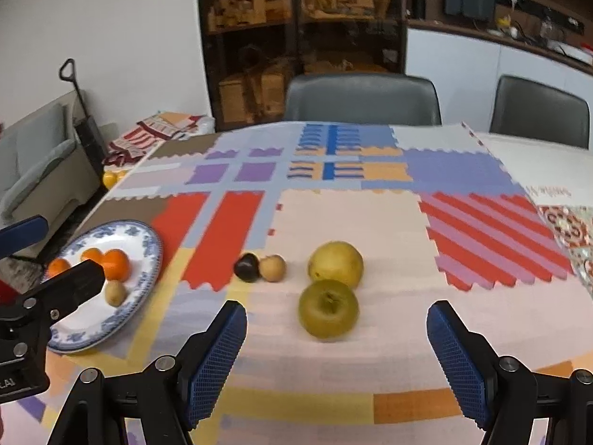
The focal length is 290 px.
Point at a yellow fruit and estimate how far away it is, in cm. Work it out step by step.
Location: (336, 260)
Endpoints: (310, 257), (363, 268)
Apparent size = √((363 − 310)² + (268 − 257)²) = 54 px
Real size ≈ 4.7 cm
Distance from the camera = focal length × real size ÷ apparent size = 290 × 4.7 ÷ 54 = 25.2 cm
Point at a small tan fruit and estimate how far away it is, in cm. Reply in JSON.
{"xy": [273, 268], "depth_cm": 27.2}
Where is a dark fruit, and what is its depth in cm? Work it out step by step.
Location: (246, 266)
Endpoints: (246, 253), (246, 282)
Apparent size = 282 − 253 = 29 px
Real size ≈ 2.9 cm
Distance from the camera = focal length × real size ÷ apparent size = 290 × 2.9 ÷ 29 = 29.0 cm
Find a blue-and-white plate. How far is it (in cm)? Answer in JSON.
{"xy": [96, 319], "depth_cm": 22.3}
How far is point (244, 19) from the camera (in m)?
0.993
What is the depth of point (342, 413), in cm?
18.2
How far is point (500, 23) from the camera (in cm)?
104.6
